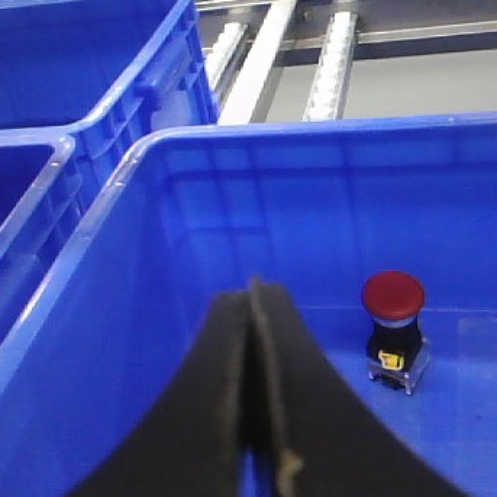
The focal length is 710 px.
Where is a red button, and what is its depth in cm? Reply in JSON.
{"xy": [393, 293], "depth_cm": 43.8}
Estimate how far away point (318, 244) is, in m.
0.506
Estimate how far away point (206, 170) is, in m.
0.494
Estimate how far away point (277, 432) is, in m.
0.075
